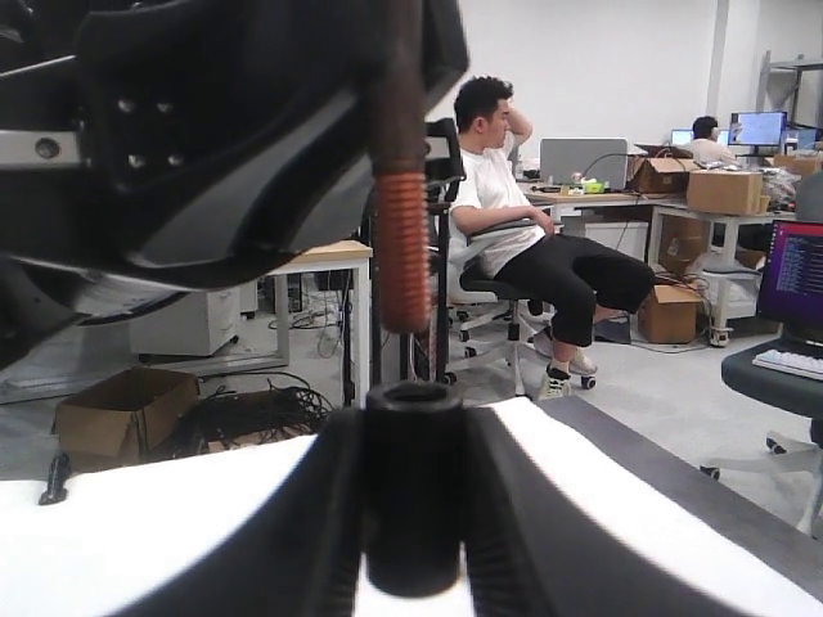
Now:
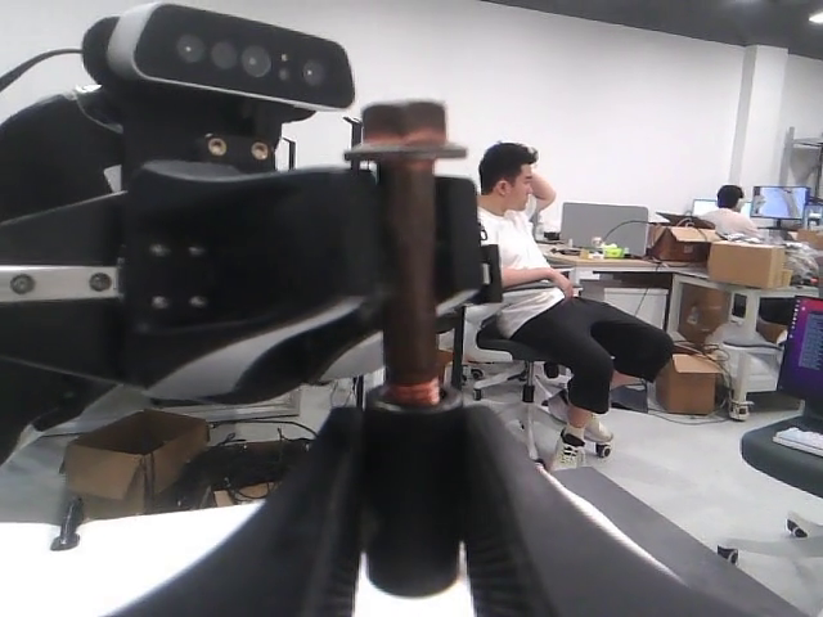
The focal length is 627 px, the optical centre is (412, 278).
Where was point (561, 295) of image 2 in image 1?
[542, 232]
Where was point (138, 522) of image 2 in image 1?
[130, 472]
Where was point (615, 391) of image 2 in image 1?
[598, 325]
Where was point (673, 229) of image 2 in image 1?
[652, 160]
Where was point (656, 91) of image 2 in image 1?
[633, 20]
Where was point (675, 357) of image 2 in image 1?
[657, 289]
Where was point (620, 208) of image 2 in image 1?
[599, 142]
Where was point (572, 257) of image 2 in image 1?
[553, 194]
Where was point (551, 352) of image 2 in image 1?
[534, 290]
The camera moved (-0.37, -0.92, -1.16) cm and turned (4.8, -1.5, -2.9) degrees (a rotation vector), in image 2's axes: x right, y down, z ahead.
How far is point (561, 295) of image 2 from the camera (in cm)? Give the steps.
Match in image 1: (542, 232)
Lens distortion: small
With the camera's turn undone = (542, 232) rotated by (-4.8, 1.5, 2.9) degrees = (560, 292)
Disparity in y = 292 - 295 = -3 px, too small to triangulate
Depth ≈ 234.7 cm
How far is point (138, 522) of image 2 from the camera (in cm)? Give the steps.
Match in image 1: (130, 472)
Lens distortion: small
With the camera's turn undone = (130, 472) rotated by (-4.8, 1.5, 2.9) degrees = (131, 514)
Disparity in y = 514 - 522 = -8 px, too small to triangulate
Depth ≈ 61.6 cm
